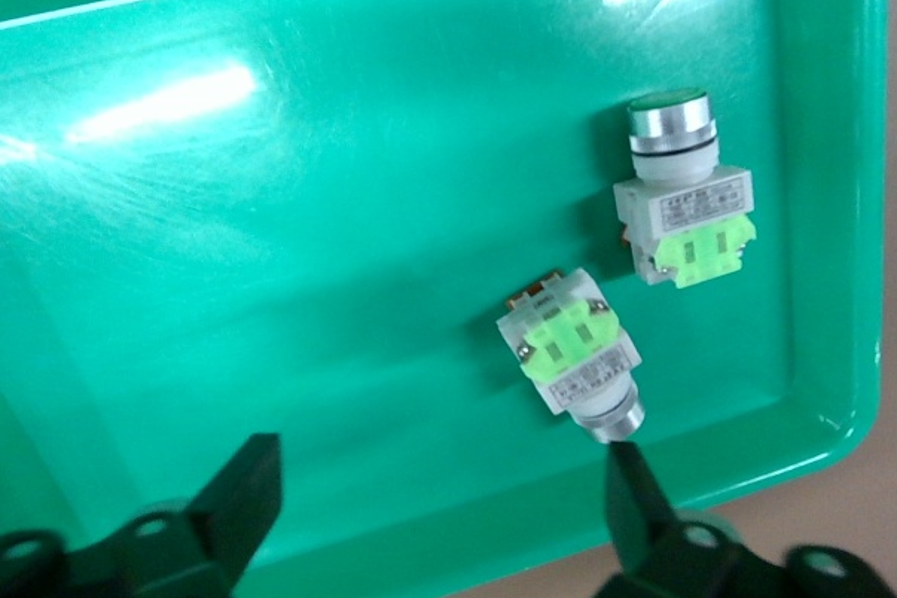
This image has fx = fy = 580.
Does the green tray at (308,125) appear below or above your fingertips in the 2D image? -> The green tray at (308,125) appears above the fingertips in the 2D image.
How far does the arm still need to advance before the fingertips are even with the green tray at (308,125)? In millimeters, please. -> 32 millimetres.
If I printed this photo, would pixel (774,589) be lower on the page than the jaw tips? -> Yes.
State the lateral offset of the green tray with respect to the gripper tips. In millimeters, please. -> Maybe 46 millimetres left.
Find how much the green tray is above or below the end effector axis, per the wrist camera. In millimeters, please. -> Offset is 103 millimetres up.
